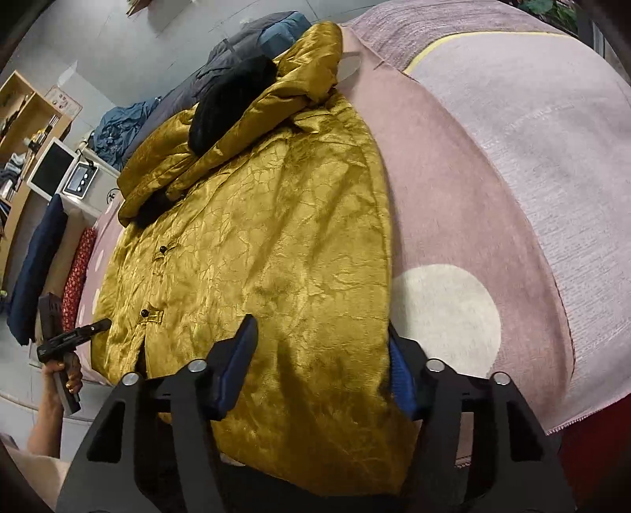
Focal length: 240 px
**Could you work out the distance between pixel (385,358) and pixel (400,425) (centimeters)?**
3.5cm.

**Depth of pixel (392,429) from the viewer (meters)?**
0.084m.

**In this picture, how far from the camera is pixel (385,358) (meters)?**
0.095m.

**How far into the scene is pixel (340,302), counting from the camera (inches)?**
4.6in.

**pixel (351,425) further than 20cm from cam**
Nope.

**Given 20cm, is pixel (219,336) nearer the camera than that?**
Yep.

